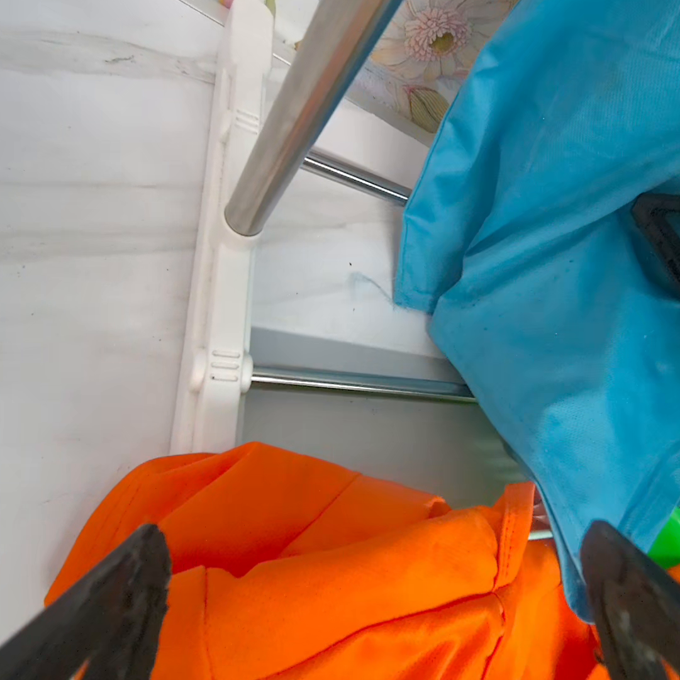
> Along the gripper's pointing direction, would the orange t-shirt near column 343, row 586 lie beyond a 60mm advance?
No
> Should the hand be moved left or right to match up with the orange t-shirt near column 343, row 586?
Left
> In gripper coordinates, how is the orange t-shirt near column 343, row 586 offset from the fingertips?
Left: 12mm, down: 60mm, forward: 29mm
